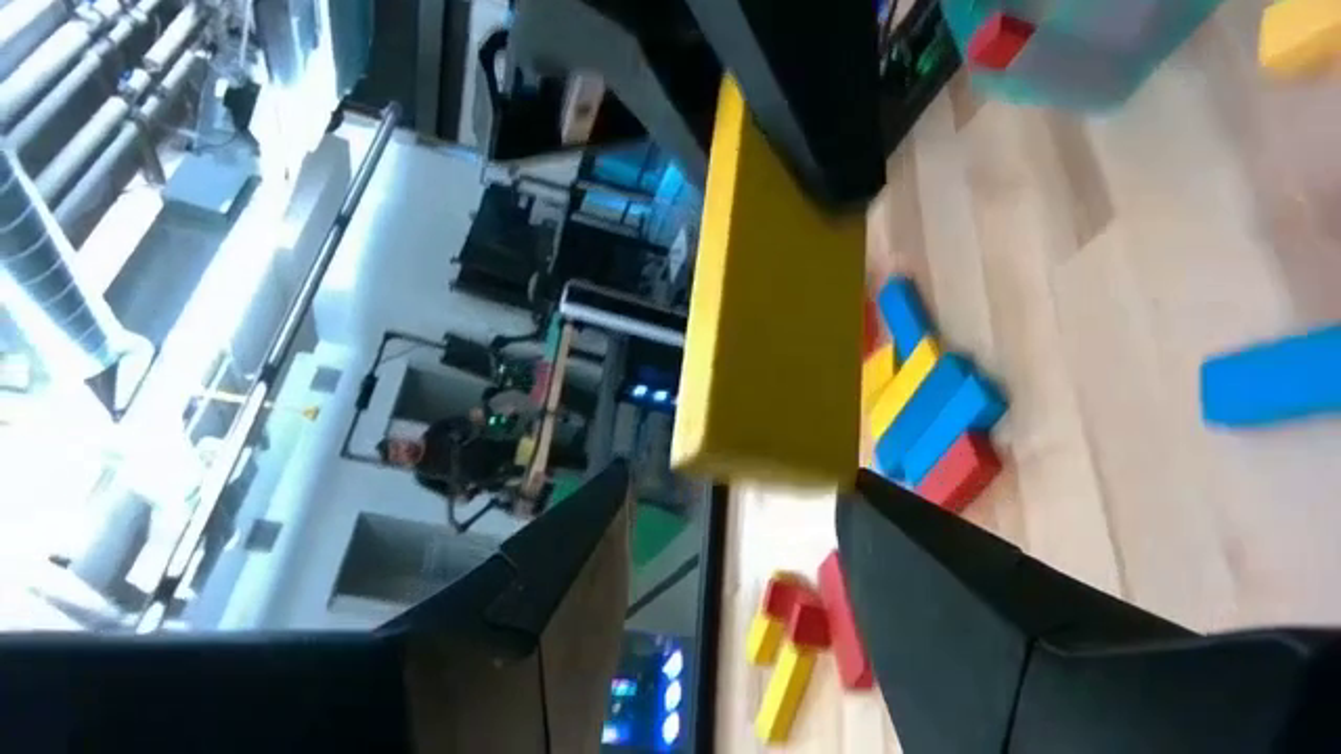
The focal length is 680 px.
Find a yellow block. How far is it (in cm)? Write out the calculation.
Position in the image: (770, 373)
Opposite edges: (696, 274), (862, 295)
Apparent size = √((862 - 696)² + (295 - 274)²) = 167 px
Real size ≈ 2.7 cm
Depth = focal length × real size / apparent size = 680 × 2.7 / 167 = 11.0 cm
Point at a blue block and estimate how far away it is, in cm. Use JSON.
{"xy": [1268, 384], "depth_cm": 22.9}
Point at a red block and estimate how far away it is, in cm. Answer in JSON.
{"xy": [966, 470], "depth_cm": 36.6}
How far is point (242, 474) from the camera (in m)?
3.583
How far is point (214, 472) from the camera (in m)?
3.436
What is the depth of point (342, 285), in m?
3.959
